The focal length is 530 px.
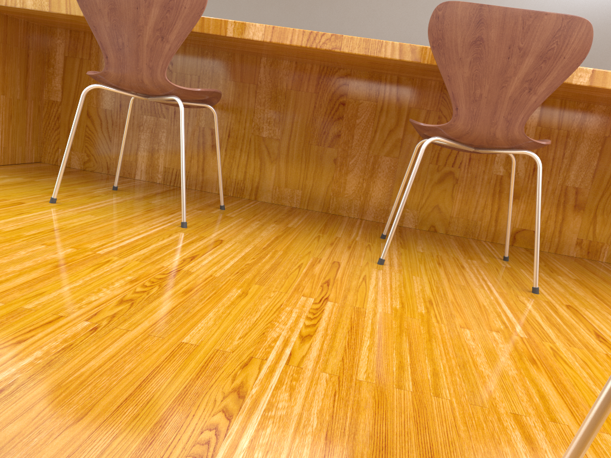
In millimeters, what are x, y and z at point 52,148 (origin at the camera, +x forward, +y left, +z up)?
(2247, 1073, 343)

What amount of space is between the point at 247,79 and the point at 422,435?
1693 mm

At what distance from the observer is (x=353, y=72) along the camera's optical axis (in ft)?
6.56

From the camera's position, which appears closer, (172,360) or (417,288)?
(172,360)

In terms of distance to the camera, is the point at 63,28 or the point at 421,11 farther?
the point at 63,28

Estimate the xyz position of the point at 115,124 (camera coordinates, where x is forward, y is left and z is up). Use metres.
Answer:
(2.18, 0.78, 0.43)

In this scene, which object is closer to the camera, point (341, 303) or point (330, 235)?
point (341, 303)

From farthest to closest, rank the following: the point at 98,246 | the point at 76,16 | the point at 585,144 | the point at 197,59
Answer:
the point at 197,59, the point at 585,144, the point at 76,16, the point at 98,246

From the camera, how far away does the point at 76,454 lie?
52 cm

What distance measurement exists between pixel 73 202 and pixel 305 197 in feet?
2.85

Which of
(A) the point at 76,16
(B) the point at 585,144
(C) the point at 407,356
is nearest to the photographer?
(C) the point at 407,356

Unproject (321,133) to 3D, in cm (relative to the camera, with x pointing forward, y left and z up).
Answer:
(206, -6, 37)

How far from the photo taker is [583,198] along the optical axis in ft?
6.40

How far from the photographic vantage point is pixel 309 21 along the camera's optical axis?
2036 millimetres

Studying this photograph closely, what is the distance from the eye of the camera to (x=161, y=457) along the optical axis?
1.74 ft

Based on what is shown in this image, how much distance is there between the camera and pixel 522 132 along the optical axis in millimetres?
1354

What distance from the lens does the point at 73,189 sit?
1.79 m

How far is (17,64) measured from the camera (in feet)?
6.64

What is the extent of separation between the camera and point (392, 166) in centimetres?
204

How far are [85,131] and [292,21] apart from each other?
0.97m

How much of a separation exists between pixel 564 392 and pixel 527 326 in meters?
0.30

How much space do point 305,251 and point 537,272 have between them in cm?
61

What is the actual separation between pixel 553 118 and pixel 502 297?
3.08 feet
